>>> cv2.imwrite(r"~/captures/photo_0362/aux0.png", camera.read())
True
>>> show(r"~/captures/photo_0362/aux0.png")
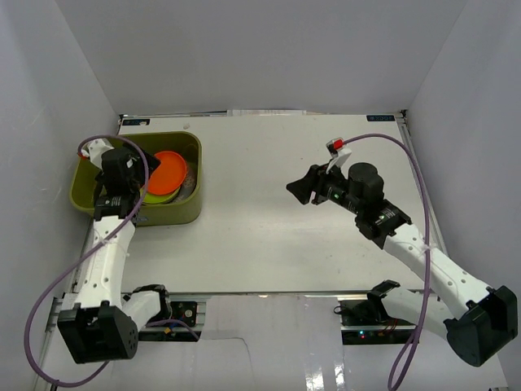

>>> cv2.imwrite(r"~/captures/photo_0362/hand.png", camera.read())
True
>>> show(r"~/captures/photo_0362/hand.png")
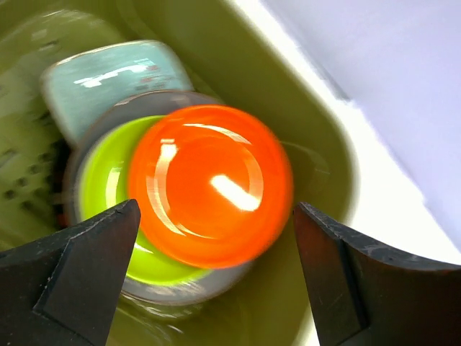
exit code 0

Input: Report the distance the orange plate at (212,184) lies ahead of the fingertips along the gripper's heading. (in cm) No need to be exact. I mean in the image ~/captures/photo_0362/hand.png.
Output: 8 centimetres.
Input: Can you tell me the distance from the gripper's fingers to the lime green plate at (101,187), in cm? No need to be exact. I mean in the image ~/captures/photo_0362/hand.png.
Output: 13 centimetres.
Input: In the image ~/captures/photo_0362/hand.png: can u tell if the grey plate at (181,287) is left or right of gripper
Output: Left.
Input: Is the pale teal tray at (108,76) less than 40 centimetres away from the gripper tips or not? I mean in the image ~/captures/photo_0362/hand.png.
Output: Yep.
